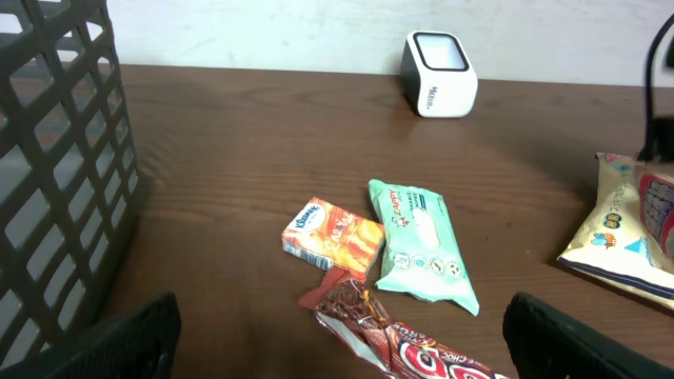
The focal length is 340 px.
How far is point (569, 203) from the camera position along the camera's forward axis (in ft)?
1.269

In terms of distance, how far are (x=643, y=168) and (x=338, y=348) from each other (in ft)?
1.026

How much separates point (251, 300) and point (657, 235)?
33.3 centimetres

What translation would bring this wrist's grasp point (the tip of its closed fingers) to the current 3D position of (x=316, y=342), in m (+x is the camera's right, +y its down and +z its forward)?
(-0.015, 0.074, 0.145)

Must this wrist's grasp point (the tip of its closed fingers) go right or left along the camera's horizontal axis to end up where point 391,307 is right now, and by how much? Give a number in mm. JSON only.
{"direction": "right", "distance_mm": 41}

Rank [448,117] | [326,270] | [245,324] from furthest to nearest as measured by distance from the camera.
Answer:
[448,117]
[326,270]
[245,324]

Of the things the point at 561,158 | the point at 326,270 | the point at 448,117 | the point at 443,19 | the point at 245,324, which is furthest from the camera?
the point at 443,19

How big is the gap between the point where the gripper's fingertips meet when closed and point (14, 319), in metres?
0.147

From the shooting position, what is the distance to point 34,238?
150mm

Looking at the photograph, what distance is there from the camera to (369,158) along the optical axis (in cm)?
41.6

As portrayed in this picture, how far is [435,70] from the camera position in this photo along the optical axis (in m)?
0.480

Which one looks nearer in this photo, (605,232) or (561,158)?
(605,232)

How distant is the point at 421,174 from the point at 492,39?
362 millimetres

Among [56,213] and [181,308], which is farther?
[181,308]

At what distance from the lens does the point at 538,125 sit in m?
0.525

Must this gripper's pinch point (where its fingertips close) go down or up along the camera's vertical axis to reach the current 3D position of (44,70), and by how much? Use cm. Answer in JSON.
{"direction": "up", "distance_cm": 8.9}

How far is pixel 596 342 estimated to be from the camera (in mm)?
65

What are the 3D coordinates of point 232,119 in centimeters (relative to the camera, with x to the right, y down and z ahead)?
(-14.3, -9.5, 45.3)

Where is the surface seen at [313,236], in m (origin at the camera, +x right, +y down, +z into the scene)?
(-0.022, 0.037, 0.281)

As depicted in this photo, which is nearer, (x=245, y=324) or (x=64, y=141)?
(x=64, y=141)

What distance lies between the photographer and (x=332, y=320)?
23.8 cm

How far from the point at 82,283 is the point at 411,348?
0.669 feet

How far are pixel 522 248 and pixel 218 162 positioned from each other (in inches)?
12.96

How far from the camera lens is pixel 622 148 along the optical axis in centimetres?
49.5

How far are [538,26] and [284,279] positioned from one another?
621 millimetres

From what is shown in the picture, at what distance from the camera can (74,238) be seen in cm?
18.5

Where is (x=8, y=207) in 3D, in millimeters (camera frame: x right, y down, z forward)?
(-131, 7, 134)
